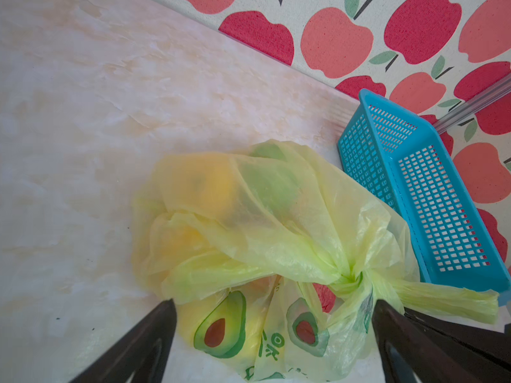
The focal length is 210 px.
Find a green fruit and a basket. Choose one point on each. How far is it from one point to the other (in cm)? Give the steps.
Green fruit: at (219, 337), depth ≈ 18.6 cm
Basket: at (394, 156), depth ≈ 56.0 cm
Offset across the image ≈ 41.3 cm
Depth offset = 56.0 − 18.6 = 37.4 cm
Total distance = √(offset across the image² + depth offset²) = √(41.3² + 37.4²) = 55.7 cm
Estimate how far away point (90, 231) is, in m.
0.208
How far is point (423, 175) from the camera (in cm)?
50.3
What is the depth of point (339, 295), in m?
0.161
